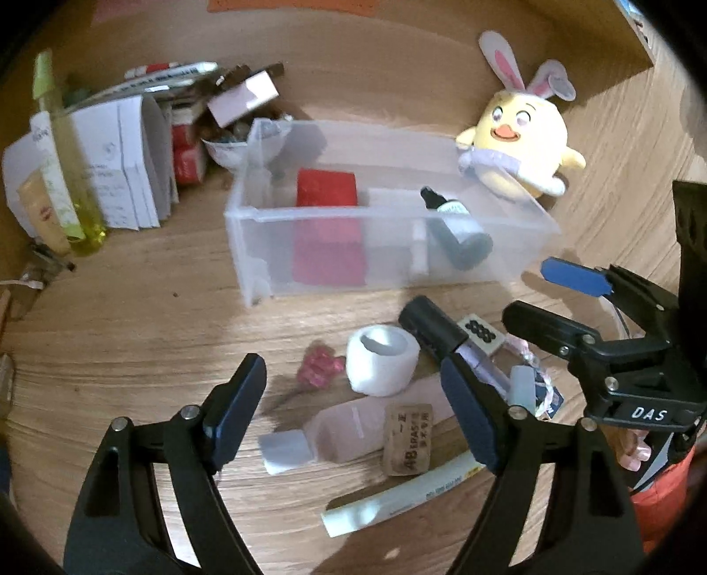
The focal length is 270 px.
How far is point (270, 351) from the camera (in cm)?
16.1
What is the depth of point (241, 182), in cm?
13.7
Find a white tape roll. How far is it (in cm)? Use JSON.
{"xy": [389, 370], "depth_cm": 13.2}
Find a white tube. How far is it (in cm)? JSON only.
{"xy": [349, 518], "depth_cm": 9.5}
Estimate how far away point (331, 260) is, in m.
0.17
